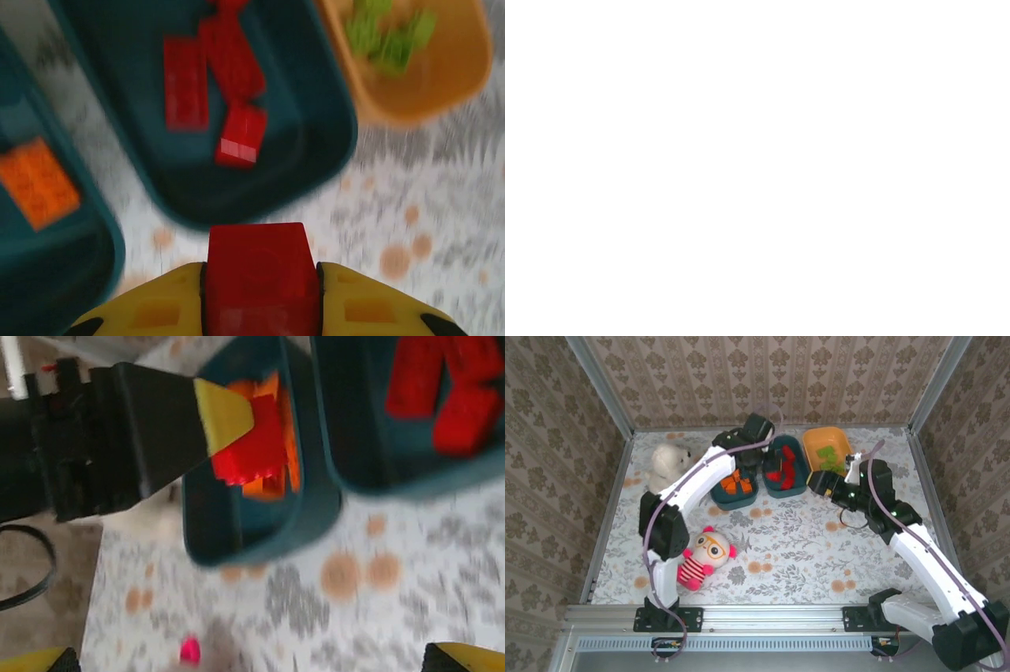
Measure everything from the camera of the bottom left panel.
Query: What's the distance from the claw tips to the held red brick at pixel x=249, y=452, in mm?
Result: Roughly 153 millimetres.
